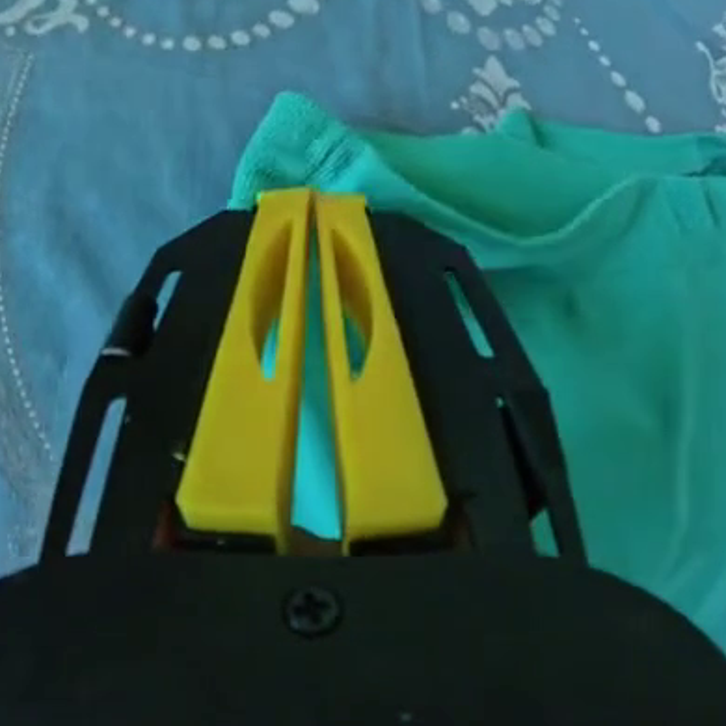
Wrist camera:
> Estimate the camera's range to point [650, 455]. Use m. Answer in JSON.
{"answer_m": 0.317}
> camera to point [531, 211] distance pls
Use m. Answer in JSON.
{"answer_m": 0.303}
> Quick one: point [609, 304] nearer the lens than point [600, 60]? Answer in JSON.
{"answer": true}
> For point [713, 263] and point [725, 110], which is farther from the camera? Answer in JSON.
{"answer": "point [725, 110]"}
